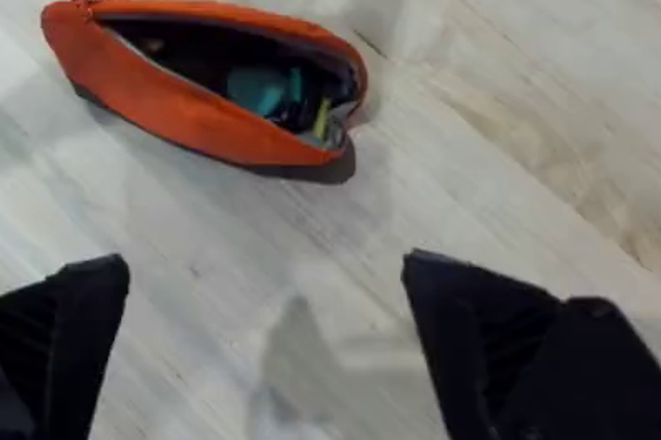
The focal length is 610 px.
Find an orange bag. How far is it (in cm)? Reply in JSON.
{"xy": [230, 77], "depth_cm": 43.1}
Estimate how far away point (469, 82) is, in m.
0.425
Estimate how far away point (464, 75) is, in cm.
42.6
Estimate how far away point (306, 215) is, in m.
0.439
